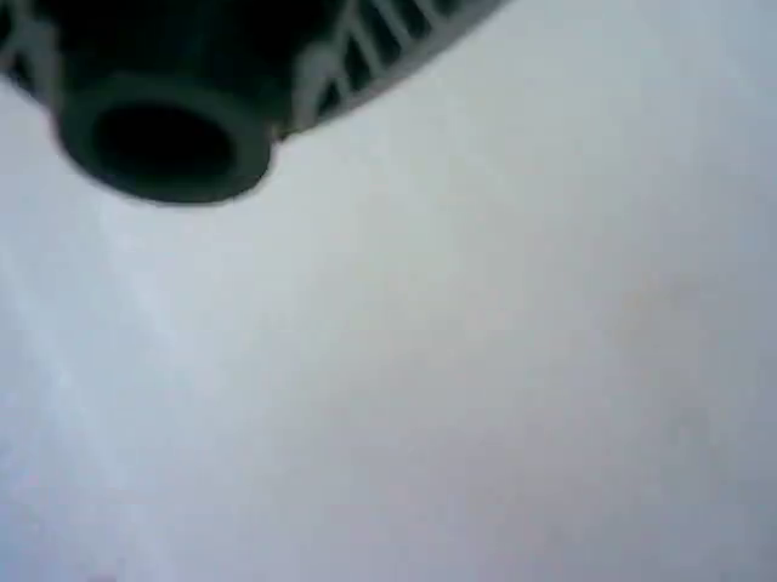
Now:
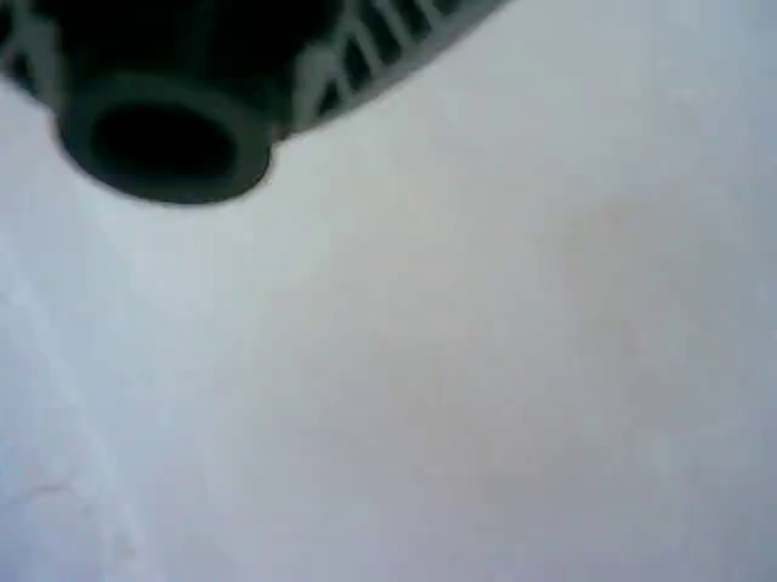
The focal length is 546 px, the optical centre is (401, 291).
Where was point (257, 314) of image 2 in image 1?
[279, 347]
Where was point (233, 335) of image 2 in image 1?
[256, 368]
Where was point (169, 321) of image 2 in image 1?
[193, 355]
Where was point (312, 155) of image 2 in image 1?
[332, 189]
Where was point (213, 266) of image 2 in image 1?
[235, 299]
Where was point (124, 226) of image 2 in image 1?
[150, 262]
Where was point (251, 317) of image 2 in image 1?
[273, 349]
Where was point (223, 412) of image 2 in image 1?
[246, 447]
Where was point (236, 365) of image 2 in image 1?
[258, 398]
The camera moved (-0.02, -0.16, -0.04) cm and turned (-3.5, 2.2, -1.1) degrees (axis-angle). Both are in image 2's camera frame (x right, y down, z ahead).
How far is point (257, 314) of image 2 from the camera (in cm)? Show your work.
Same point in image 1: (279, 347)
Lens distortion: small
Without the rotation = (279, 347) rotated by (3.5, -2.2, 1.1) degrees = (257, 311)
Disparity in y = 311 - 314 = -3 px, too small to triangulate
Depth: about 25.0 cm
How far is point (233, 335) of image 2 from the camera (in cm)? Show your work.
Same point in image 1: (256, 368)
Lens distortion: small
Without the rotation = (256, 368) rotated by (3.5, -2.2, 1.1) degrees = (233, 332)
Disparity in y = 332 - 335 = -3 px, too small to triangulate
Depth: about 24.7 cm
